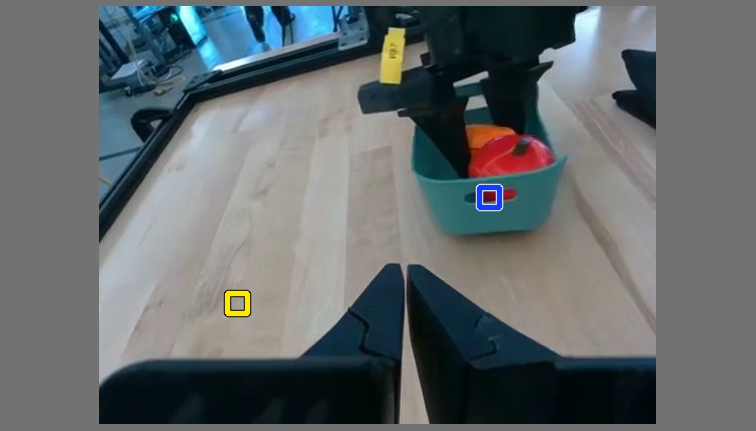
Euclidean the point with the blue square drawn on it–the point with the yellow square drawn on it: 211 mm
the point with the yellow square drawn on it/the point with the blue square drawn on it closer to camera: the point with the blue square drawn on it
